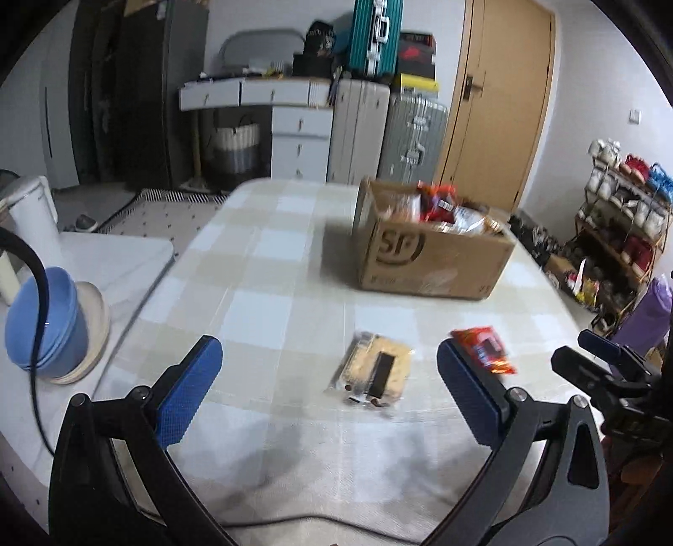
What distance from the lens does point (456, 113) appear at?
2015mm

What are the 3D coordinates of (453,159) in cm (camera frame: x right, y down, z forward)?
(130.3, -112.0, 233.1)

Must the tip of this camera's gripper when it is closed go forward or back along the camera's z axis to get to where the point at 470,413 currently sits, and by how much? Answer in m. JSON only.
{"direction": "back", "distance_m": 0.051}

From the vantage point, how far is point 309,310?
394mm

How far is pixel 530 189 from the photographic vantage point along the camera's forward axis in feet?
8.10

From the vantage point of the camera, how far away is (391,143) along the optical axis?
5.516 feet

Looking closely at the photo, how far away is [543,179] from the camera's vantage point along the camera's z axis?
7.216 feet

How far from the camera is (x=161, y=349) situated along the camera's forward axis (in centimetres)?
29.2

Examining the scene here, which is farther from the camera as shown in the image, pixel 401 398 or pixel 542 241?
pixel 542 241

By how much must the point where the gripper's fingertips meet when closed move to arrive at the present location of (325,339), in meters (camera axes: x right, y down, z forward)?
(-0.004, 0.068, 0.227)

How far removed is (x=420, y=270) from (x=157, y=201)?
2.36 m

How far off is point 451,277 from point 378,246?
0.469 ft

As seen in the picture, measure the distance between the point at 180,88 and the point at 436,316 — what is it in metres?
2.25

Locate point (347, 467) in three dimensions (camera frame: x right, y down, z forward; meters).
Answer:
(0.021, 0.219, 0.222)

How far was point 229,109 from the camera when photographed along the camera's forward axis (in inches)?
66.87

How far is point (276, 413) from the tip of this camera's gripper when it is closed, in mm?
201

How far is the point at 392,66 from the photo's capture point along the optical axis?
137.0 cm

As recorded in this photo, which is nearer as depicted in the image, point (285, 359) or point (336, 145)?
point (285, 359)

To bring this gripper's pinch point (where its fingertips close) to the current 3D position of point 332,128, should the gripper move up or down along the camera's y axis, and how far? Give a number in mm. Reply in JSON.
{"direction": "up", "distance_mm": 1012}

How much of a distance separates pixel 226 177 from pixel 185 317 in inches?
74.93

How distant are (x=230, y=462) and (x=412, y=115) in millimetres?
1947

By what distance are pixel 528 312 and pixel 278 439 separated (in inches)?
20.91

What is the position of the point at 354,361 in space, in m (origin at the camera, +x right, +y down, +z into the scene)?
(0.033, 0.121, 0.315)

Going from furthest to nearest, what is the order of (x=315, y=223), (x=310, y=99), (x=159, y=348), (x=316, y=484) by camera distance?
(x=310, y=99), (x=315, y=223), (x=159, y=348), (x=316, y=484)

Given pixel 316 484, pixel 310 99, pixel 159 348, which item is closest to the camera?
pixel 316 484

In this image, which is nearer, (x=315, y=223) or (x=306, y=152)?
(x=315, y=223)

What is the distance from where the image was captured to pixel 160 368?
271 mm
